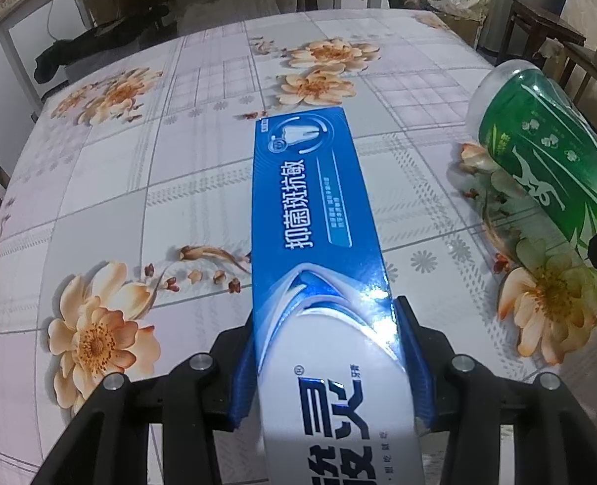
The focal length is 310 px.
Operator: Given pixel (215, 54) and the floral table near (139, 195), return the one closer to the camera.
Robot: floral table near (139, 195)
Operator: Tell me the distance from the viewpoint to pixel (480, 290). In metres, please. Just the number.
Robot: 0.148
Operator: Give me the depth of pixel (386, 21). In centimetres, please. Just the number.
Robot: 37.2
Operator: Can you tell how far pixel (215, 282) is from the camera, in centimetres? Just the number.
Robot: 16.7
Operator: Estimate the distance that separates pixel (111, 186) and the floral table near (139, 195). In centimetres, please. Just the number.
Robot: 3.9
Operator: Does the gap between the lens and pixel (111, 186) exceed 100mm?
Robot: yes
